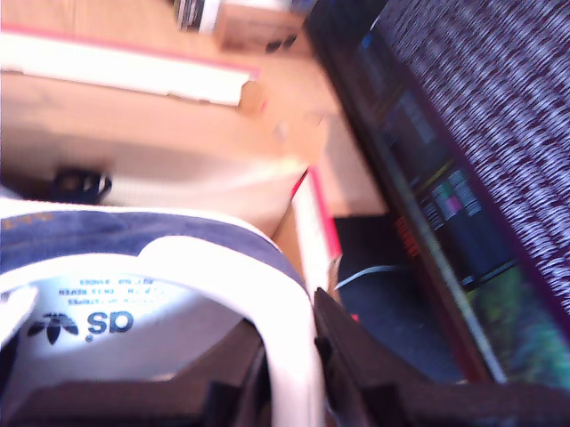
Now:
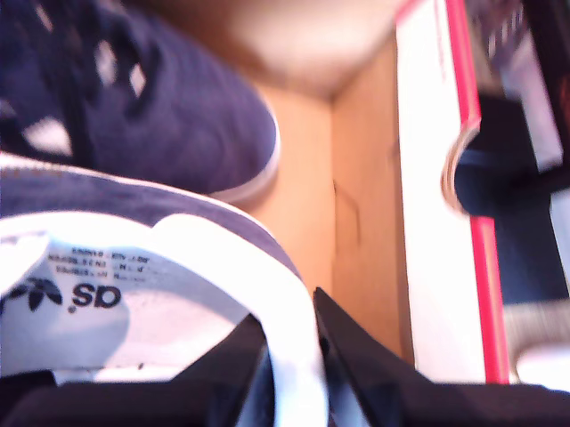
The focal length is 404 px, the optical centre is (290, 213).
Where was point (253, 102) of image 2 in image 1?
hidden
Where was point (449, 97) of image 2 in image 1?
[321, 245]
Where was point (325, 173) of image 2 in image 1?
hidden
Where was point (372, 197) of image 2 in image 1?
hidden
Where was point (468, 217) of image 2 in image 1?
hidden
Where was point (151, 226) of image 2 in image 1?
moved
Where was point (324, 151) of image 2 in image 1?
hidden
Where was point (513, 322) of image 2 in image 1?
hidden
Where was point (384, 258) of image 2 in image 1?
hidden
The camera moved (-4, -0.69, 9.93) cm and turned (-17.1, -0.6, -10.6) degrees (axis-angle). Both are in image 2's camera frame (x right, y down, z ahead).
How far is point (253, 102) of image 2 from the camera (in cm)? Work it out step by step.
Same point in image 1: hidden, so can't triangulate
Depth by eye ≈ 20.5 cm
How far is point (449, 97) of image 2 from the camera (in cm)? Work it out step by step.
Same point in image 1: (321, 245)
Lens distortion: small
Corrected for the turn = (321, 245) rotated by (17.1, 0.6, 10.6) degrees = (331, 129)
Disparity in x = 331 − 449 = -118 px
Pixels from centre = 331 − 290 = 41 px
Depth = (focal length × move right − pixels from centre × move ahead) ÷ disparity = (404 × (-4) − 41 × 9.93) ÷ (-118) = (-1616 − 407.13) ÷ (-118) = -2023.13 ÷ (-118) = 17.1 cm
